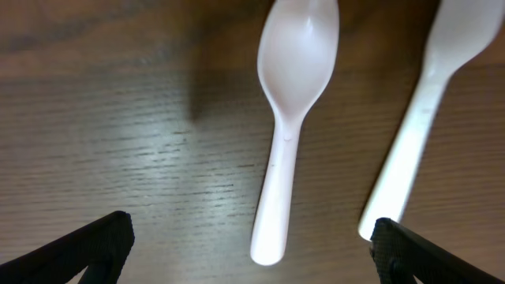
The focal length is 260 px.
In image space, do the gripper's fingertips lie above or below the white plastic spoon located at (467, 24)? Below
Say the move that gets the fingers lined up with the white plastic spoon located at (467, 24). Right by 9.0 cm, up by 7.2 cm
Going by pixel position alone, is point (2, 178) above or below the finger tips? Above
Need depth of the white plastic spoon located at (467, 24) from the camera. 10.6 cm
